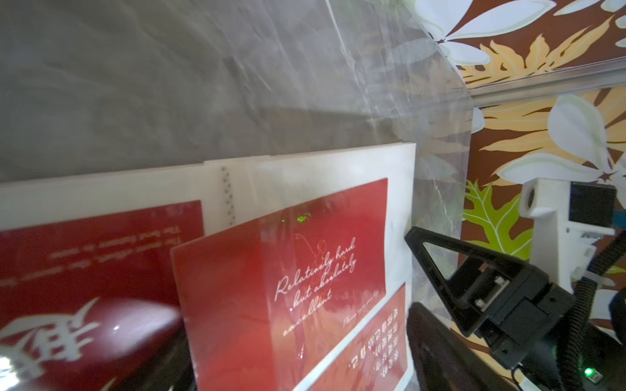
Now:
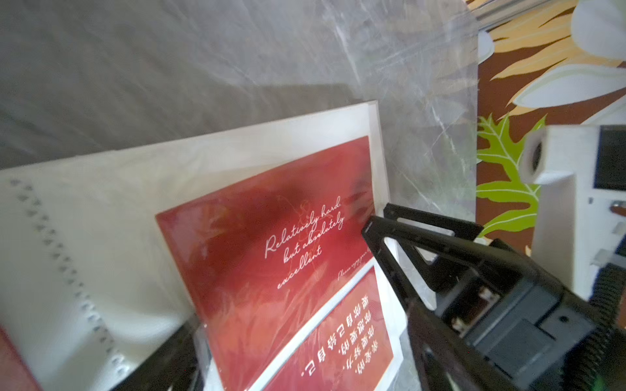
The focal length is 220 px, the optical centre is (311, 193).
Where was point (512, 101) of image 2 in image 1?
[495, 172]
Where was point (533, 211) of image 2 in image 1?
hidden
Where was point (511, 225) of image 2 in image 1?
hidden
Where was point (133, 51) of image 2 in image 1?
[224, 154]
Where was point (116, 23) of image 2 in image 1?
[216, 132]
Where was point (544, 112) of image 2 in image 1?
[521, 188]
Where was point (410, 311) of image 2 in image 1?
on the gripper
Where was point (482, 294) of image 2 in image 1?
moved
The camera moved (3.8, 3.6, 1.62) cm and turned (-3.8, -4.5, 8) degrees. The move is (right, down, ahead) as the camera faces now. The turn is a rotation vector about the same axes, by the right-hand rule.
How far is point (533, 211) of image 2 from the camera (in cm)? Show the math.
Same point in image 1: hidden, so can't triangulate
Depth ~ 41.3 cm
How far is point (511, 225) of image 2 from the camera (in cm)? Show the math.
Same point in image 1: hidden, so can't triangulate
Depth ~ 43.9 cm
